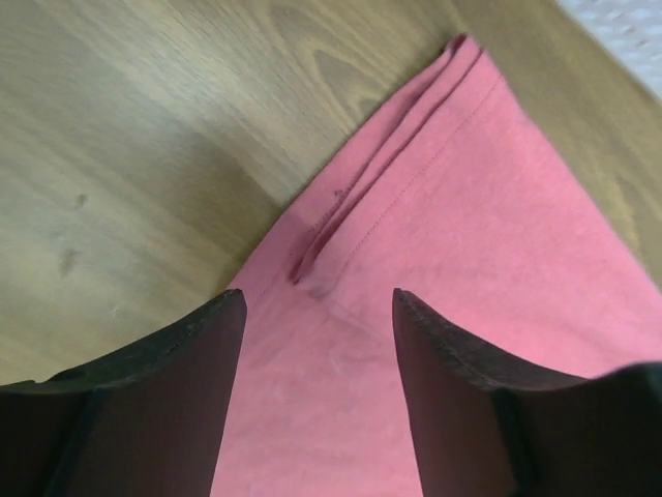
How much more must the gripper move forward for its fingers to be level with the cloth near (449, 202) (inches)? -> approximately 2.5 inches
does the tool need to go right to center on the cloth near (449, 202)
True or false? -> true
